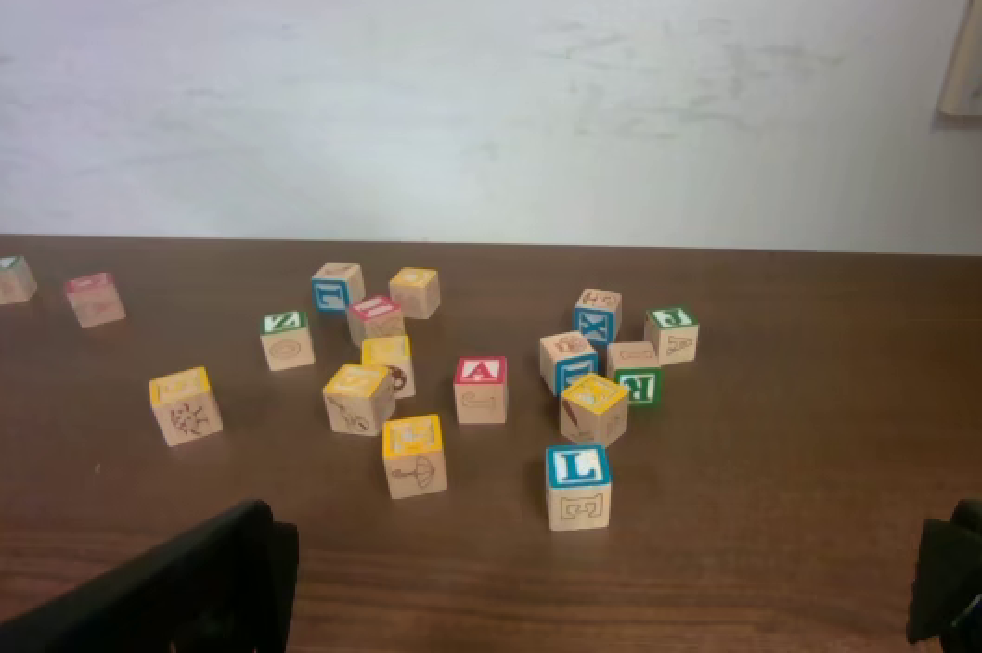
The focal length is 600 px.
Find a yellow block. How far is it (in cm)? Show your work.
Location: (413, 436)
Opposite edges: (382, 440), (441, 432)
Apparent span = √((441 - 382)² + (440 - 432)²) = 60 px
Real span ≈ 3.1 cm
Depth = focal length · real span / apparent span = 600 · 3.1 / 60 = 31.0 cm
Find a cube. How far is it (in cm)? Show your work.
Location: (576, 464)
Opposite edges: (579, 446), (579, 529)
Apparent span = 529 - 446 = 83 px
Real span ≈ 4.2 cm
Depth = focal length · real span / apparent span = 600 · 4.2 / 83 = 30.4 cm
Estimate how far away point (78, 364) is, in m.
0.432
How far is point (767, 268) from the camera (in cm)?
59.2
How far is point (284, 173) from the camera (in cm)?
60.6
